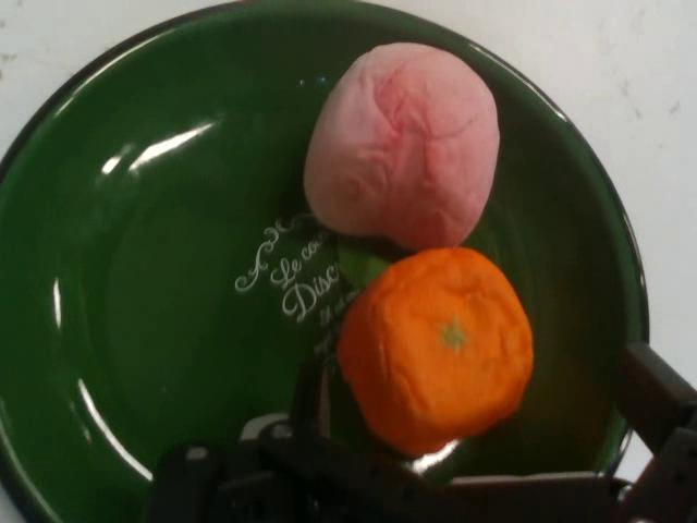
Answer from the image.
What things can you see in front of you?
a plate and two soft toy fruits
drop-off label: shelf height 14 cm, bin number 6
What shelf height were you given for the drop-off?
14 cm
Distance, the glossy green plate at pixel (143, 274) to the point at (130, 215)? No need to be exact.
2 centimeters
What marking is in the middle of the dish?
white decorative lettering
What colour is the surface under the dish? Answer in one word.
White
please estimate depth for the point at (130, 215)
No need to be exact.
24 centimeters
